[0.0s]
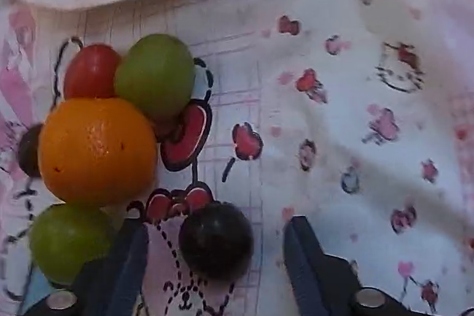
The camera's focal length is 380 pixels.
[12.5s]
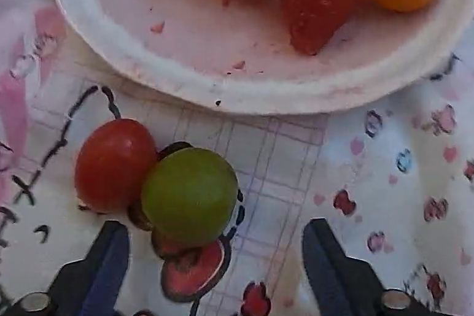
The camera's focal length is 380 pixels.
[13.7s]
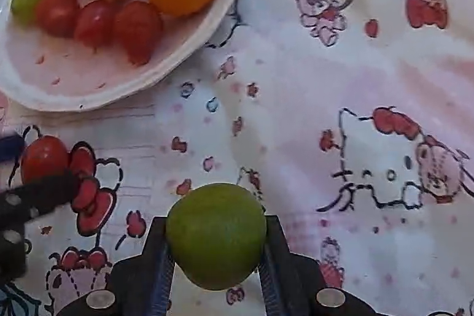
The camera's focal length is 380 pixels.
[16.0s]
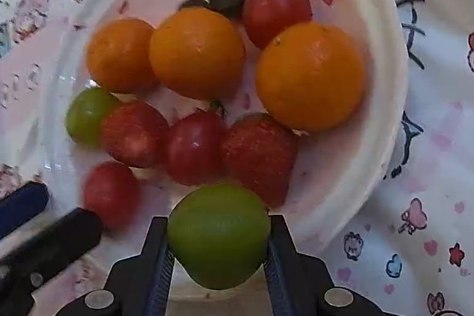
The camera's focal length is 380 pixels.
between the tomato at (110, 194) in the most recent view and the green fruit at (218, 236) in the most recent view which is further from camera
In terms of distance to the camera, between the tomato at (110, 194) in the most recent view and the green fruit at (218, 236) in the most recent view the larger belongs to the tomato.
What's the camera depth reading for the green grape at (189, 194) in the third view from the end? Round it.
Looking through the camera, the green grape at (189, 194) in the third view from the end is about 12 cm away.
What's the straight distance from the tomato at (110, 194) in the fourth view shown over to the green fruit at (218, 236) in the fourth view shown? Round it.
The actual distance between the tomato at (110, 194) in the fourth view shown and the green fruit at (218, 236) in the fourth view shown is close to 9 cm.
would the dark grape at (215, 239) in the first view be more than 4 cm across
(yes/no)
no
